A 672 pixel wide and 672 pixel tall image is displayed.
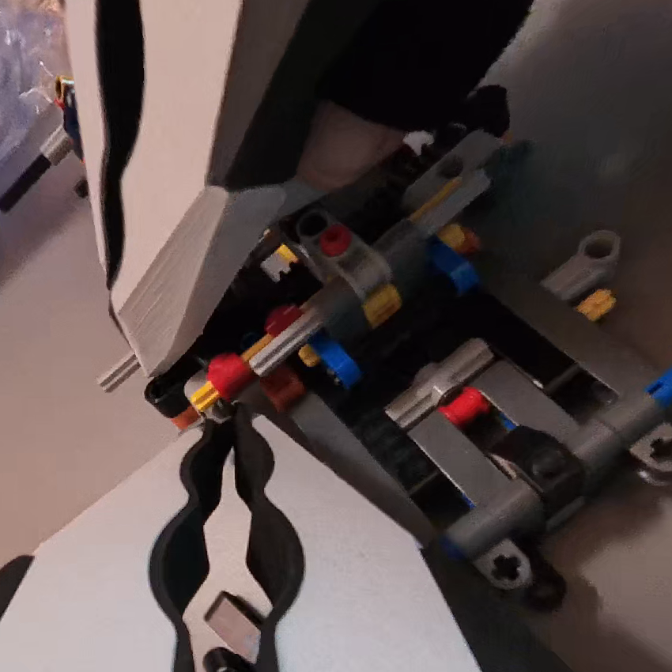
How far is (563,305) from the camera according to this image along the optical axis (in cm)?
13.6

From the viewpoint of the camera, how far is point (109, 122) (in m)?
0.126

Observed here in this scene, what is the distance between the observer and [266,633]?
7.3 cm

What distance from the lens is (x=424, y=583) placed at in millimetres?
86

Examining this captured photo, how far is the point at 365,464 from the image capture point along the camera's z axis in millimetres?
137

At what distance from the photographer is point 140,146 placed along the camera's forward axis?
0.366 ft
